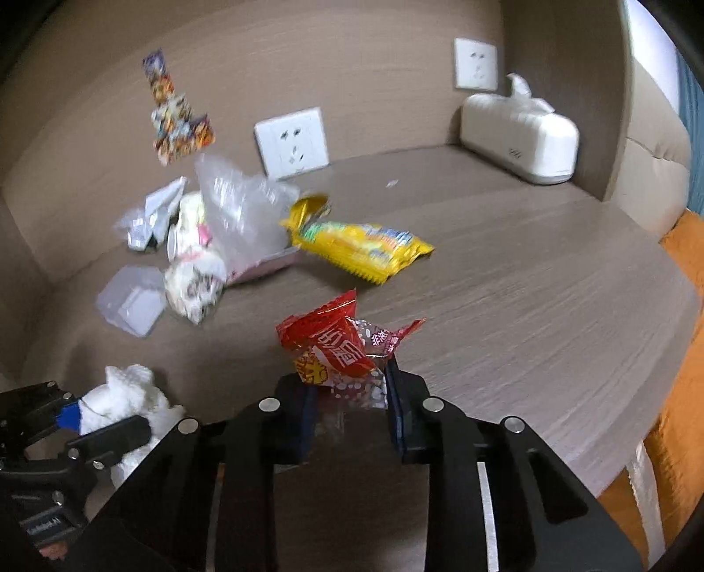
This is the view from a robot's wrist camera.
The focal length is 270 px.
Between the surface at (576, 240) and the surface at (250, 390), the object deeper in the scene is the surface at (576, 240).
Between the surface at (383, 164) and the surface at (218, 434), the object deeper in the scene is the surface at (383, 164).
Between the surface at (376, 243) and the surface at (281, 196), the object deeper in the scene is the surface at (281, 196).
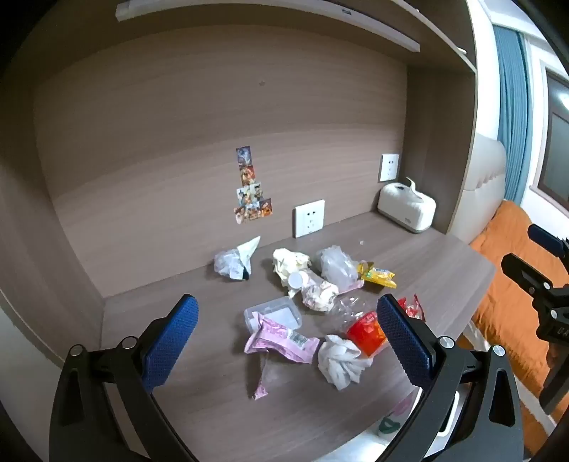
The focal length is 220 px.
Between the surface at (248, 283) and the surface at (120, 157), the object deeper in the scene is the surface at (248, 283).
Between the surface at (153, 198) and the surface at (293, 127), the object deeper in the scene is the surface at (293, 127).
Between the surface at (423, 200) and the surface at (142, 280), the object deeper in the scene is the surface at (423, 200).
